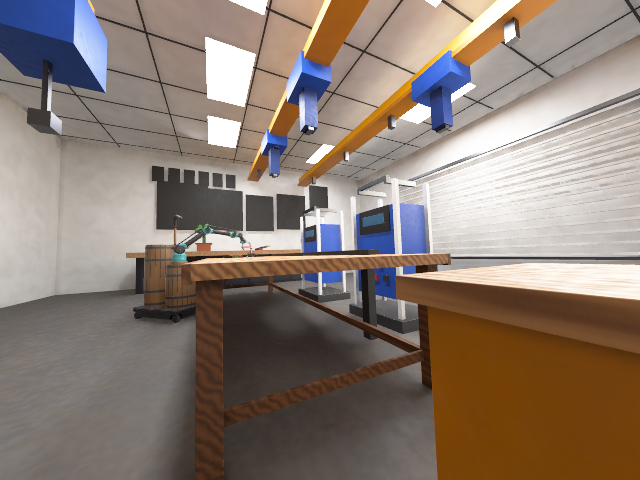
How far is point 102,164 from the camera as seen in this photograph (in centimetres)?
617.4

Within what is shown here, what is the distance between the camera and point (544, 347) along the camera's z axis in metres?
0.354

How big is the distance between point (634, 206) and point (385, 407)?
16.790 feet

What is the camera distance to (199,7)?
2.865 metres

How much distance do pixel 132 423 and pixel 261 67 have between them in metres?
4.685

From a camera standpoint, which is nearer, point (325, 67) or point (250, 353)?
point (250, 353)

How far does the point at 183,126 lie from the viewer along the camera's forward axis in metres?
5.446

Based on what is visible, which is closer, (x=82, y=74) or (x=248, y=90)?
(x=82, y=74)

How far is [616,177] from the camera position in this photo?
142.52 inches

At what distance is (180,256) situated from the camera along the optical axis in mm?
3058

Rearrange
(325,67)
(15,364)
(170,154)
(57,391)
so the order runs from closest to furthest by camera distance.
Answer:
1. (57,391)
2. (15,364)
3. (325,67)
4. (170,154)

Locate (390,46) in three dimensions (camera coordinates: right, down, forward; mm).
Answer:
(1095, -3005, 3492)

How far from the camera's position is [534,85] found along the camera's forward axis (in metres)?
4.431

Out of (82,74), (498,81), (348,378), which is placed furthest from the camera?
(498,81)

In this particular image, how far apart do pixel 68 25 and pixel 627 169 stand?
280.43 inches

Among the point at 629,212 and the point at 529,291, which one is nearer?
the point at 529,291

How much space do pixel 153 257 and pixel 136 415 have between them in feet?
8.012

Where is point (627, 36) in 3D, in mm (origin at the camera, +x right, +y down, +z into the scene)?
(4715, -3120, 3448)

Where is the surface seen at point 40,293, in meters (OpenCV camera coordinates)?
(-6.384, 1.222, 5.136)

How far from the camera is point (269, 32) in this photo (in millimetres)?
3214

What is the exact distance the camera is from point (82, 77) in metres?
2.207

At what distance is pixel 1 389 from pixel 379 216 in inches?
128.87

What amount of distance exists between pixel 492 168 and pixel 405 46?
335.1 centimetres
